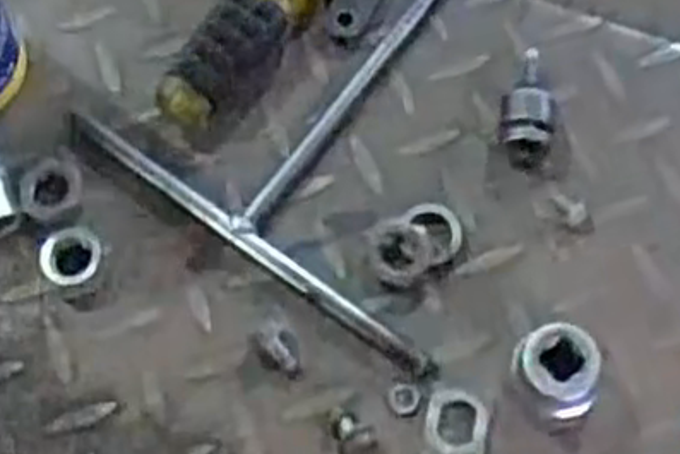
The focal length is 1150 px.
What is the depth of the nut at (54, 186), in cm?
50.8
